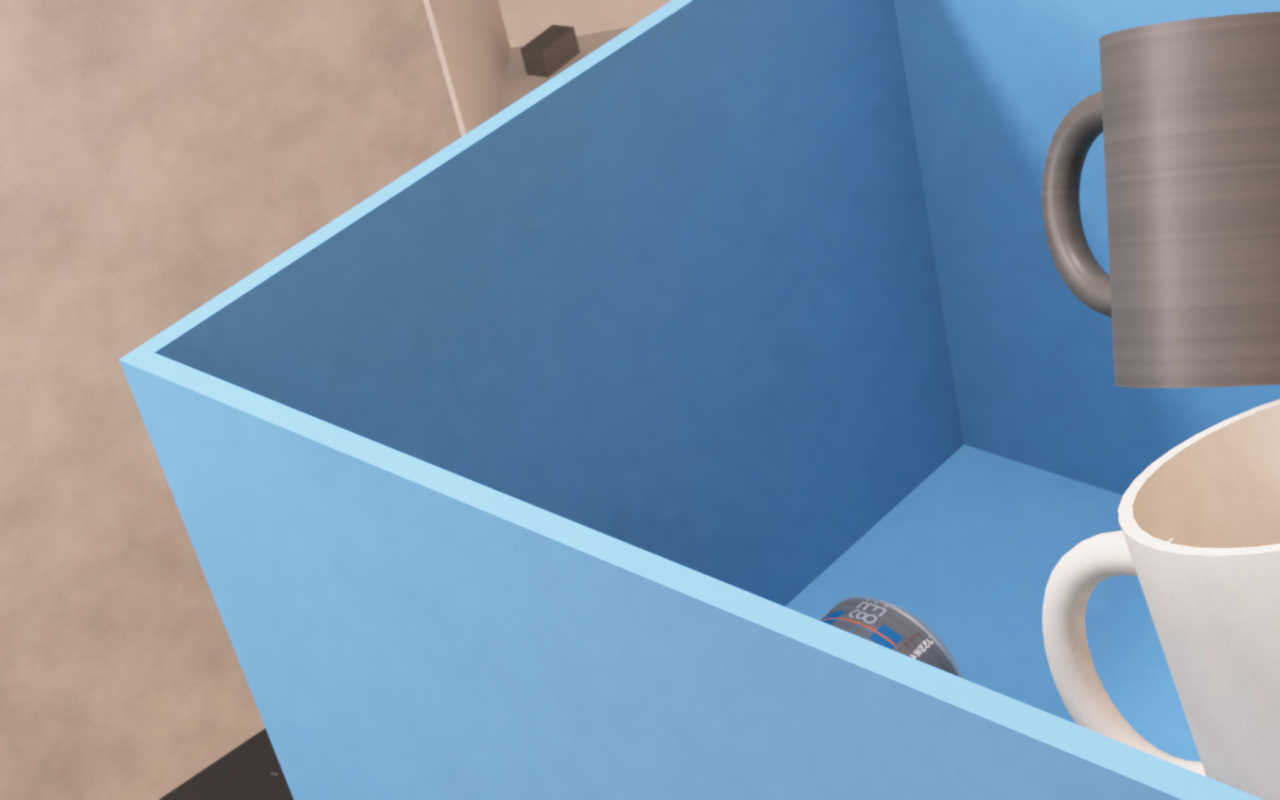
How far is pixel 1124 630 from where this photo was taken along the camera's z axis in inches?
28.33

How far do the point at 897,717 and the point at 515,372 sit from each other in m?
0.262

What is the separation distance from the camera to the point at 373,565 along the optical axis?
51.4 centimetres

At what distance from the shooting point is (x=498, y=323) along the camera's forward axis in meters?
0.632

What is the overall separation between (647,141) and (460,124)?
144.0 cm

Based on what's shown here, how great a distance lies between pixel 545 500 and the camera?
0.664 m

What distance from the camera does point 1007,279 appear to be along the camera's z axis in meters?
0.758

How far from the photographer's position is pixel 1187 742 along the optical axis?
2.208 feet

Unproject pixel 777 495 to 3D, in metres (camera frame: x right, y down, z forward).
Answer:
(0.045, 0.031, 0.746)

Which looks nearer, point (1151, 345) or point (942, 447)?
point (1151, 345)

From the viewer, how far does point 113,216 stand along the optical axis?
3.478 ft

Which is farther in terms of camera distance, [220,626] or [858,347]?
[220,626]

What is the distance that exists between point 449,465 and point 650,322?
0.084 m

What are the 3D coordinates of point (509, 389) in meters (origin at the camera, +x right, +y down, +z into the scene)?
(-0.037, -0.003, 0.641)

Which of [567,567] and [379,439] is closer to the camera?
[567,567]

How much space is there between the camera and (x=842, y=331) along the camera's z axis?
29.50 inches

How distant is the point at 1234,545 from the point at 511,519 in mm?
171

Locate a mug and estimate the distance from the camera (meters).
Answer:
[1192,599], 0.456 meters
